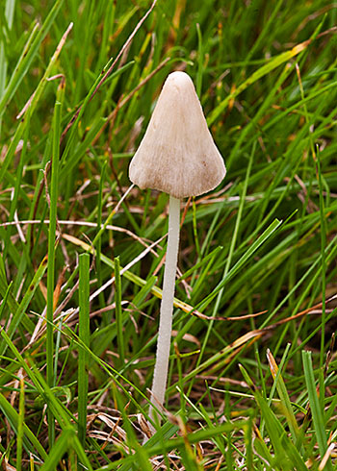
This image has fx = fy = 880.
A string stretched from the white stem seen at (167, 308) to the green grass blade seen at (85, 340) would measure 24 mm.
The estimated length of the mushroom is 89 mm.
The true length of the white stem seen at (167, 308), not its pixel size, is 61 mm.
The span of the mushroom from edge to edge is 22 mm.
